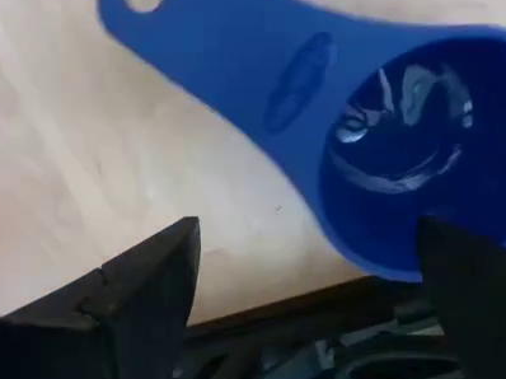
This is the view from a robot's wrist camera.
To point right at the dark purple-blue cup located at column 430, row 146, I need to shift 0.053 meters to the right and 0.005 meters up.
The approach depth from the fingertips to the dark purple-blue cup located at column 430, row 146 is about 0.055 meters.
